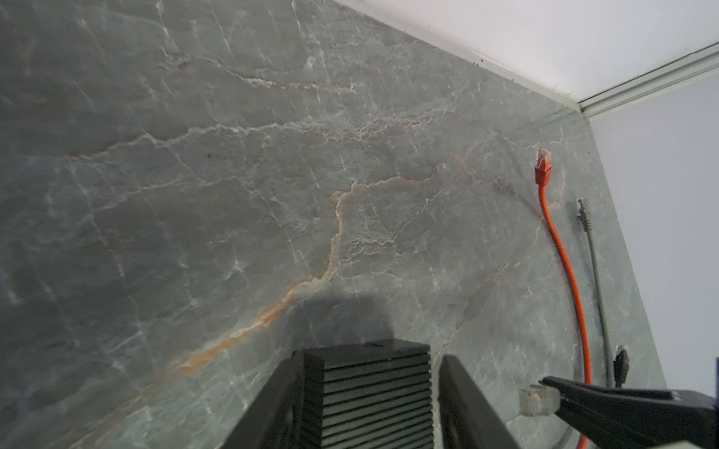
<question>Give me the range from the camera to point (210, 174). Use cm.</question>
<answer>14.1 centimeters</answer>
<question>quick q: point (405, 329) farther from cam than point (656, 165)?</question>
<answer>No</answer>
<question>How far off is point (247, 224) from whoever took this picture, in cm?</question>
<answer>14.8 centimeters</answer>
<question>Give the depth of point (600, 402) relative to the camera. Use cm.</question>
<answer>17.5 centimeters</answer>
<question>I want to know how far point (580, 55) is from the camera. Use cm.</question>
<answer>42.4 centimeters</answer>
<question>Tell me the distance from the viewpoint to point (65, 422). Use cm.</question>
<answer>10.4 centimeters</answer>
<question>Give the 3D distance separating point (247, 224) and point (210, 174). Use cm.</question>
<answer>2.7 centimeters</answer>
